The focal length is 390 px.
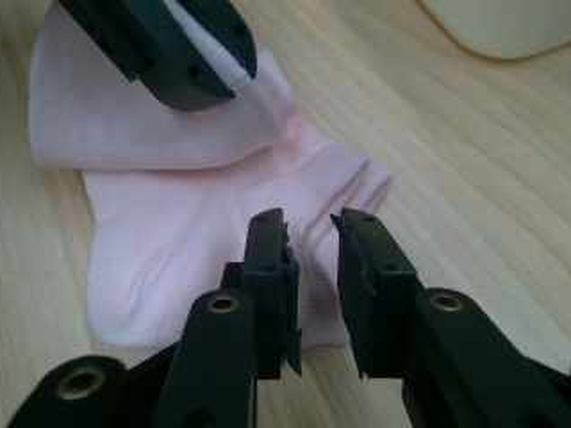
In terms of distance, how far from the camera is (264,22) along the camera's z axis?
0.602ft

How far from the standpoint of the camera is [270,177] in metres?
0.121

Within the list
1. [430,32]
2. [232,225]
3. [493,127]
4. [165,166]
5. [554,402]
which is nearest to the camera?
[554,402]

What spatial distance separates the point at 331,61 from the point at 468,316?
14.0cm

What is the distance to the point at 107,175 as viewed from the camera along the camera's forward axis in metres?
0.138

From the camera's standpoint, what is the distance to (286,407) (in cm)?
10.9

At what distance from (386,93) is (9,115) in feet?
0.517

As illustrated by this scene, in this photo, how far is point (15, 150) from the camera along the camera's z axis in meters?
0.151

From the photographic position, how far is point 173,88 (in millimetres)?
96

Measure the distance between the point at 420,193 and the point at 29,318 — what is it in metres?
0.138

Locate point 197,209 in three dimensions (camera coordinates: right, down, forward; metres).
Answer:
(-0.028, -0.001, 0.121)

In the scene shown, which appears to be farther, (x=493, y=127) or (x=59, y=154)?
(x=493, y=127)

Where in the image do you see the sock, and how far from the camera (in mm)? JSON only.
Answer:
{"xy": [170, 232], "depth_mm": 118}

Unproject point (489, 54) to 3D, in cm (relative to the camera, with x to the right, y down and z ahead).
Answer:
(8.7, -6.8, 16.6)

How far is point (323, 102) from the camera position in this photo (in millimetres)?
161

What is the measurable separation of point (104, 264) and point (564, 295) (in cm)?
14.7

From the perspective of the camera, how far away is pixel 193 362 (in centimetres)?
5.1
